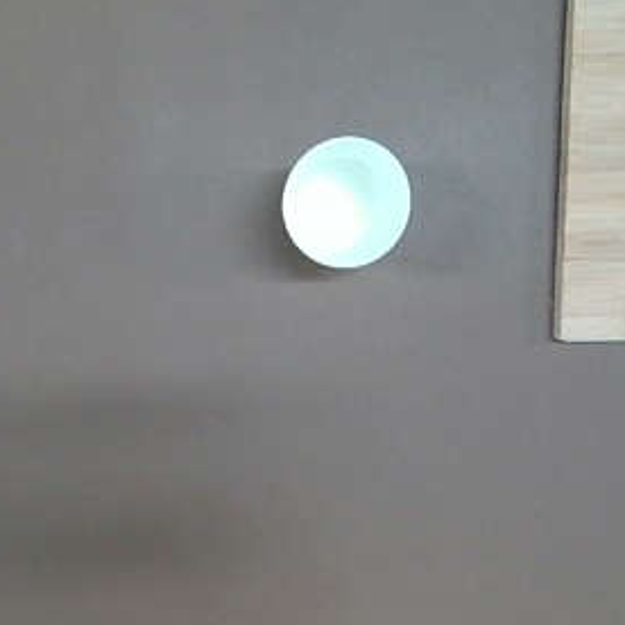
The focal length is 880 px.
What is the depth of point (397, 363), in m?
0.616
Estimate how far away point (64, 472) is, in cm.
63.6
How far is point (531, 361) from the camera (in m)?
0.613
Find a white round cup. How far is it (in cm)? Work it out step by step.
Location: (347, 191)
Opposite edges: (346, 137), (346, 268)
Apparent size = 268 − 137 = 131 px
True size ≈ 7.9 cm
Distance from the camera = focal length × true size ÷ apparent size = 880 × 7.9 ÷ 131 = 53.1 cm
